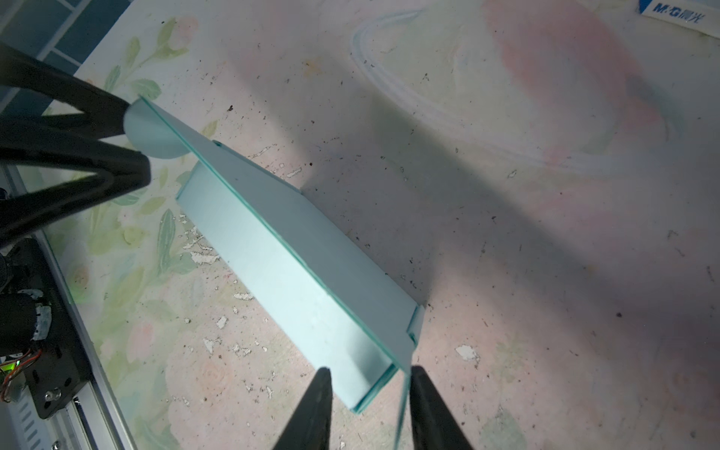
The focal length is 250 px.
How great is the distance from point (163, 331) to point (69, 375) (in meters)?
0.12

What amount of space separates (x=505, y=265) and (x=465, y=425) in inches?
4.59

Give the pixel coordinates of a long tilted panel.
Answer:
(311, 233)

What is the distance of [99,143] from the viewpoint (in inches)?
3.73

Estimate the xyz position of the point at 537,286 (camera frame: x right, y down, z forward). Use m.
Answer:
(0.129, 0.036, 0.191)

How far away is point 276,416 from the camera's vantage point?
0.23m

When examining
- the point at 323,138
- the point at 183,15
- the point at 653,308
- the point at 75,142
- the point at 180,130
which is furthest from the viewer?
the point at 183,15

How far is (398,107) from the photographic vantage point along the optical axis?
0.24 metres

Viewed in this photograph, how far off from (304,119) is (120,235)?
0.25 meters

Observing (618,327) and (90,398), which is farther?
(90,398)

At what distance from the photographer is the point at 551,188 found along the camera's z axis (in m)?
0.20

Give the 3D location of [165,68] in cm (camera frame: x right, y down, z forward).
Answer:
(-24.6, -19.3, 31.2)

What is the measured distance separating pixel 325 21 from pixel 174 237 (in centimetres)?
27.0

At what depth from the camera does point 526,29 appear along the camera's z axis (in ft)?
0.72

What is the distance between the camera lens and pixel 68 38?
374mm

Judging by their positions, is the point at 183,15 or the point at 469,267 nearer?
the point at 469,267

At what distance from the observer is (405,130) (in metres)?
0.23

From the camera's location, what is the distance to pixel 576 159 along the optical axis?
7.74 inches
